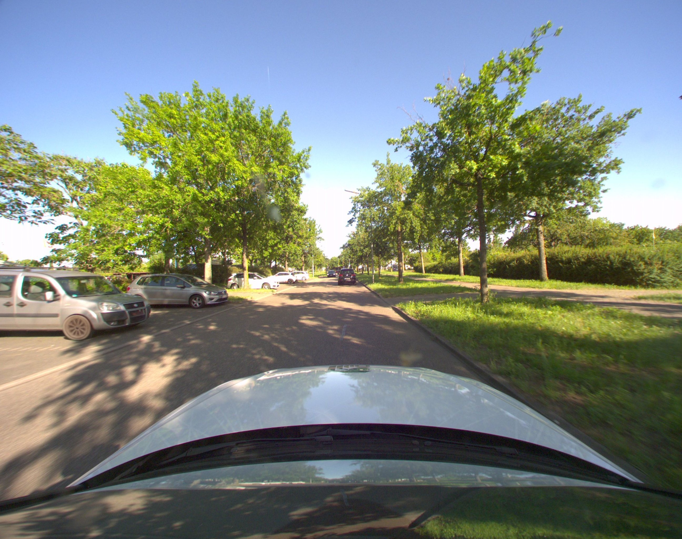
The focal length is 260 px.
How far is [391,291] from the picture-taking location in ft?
48.9

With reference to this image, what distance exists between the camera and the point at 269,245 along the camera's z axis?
3359 centimetres

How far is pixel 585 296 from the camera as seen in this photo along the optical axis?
921cm

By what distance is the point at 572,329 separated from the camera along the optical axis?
5.08 m

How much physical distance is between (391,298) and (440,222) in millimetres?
9374

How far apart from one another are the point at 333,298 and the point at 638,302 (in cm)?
1104

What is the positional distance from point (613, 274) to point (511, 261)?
409 inches

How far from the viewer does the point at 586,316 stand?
237 inches

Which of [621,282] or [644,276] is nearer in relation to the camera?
[644,276]

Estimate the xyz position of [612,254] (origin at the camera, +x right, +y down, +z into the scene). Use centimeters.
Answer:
(1461, -75, 1399)

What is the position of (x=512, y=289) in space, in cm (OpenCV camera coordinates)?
(823, 106, 1261)

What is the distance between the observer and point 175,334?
679 cm

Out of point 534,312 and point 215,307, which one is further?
point 215,307

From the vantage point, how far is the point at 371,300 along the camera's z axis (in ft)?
39.7

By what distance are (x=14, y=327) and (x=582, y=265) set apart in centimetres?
2441

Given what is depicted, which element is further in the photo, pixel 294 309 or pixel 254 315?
pixel 294 309

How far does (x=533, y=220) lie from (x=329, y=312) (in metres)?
17.5

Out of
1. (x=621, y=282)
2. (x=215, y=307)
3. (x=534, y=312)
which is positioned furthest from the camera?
(x=621, y=282)

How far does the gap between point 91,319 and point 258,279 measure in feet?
50.0

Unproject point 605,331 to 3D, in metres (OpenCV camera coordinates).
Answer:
(4.87, 1.18, 4.78)

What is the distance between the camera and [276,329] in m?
6.68

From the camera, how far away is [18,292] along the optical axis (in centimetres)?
699

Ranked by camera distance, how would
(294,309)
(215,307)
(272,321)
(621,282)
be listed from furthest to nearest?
1. (621,282)
2. (215,307)
3. (294,309)
4. (272,321)
